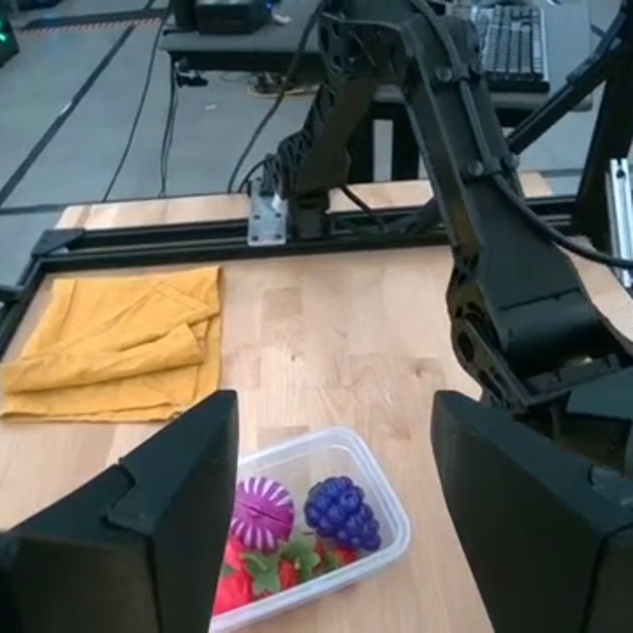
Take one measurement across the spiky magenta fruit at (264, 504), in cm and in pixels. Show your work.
Actual span ≈ 5.5 cm
Endpoints: (257, 551), (269, 478)
Span in the image = √((269 - 257)² + (551 - 478)²) = 74 px
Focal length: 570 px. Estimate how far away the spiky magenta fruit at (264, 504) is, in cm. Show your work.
Depth = focal length · actual span / span in the image = 570 · 5.5 / 74 = 42.4 cm
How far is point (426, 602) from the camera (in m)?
0.416
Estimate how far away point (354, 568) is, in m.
0.389
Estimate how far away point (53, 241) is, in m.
0.795
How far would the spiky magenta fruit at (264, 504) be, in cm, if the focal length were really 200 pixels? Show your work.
Depth = focal length · actual span / span in the image = 200 · 5.5 / 74 = 14.9 cm
